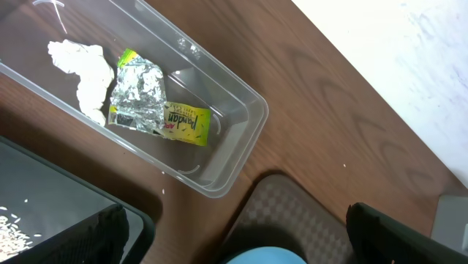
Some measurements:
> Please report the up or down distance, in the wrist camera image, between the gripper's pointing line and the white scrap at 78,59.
up: 30 millimeters
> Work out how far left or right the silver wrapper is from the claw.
left: 119 millimeters
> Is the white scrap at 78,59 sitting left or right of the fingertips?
left
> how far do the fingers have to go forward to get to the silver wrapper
210 millimeters
